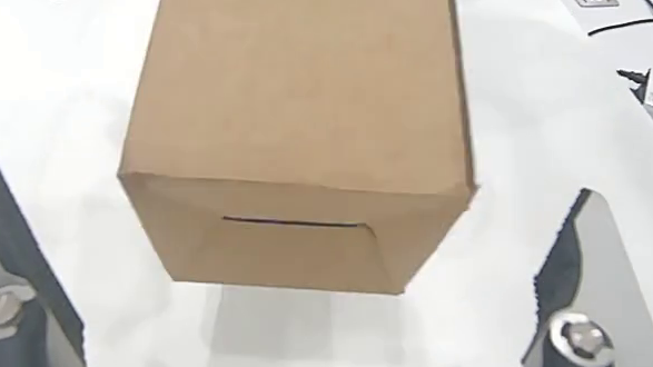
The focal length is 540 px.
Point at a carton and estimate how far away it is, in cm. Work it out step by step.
Position in the image: (299, 92)
Opposite edges: (132, 108), (470, 130)
Apparent span = sqrt((470 - 132)**2 + (130 - 108)**2) = 339 px
Real span ~ 7.9 cm
Distance from the camera = focal length * real span / apparent span = 540 * 7.9 / 339 = 12.6 cm
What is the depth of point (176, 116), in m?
0.12
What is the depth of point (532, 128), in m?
0.33
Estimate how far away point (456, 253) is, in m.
0.27
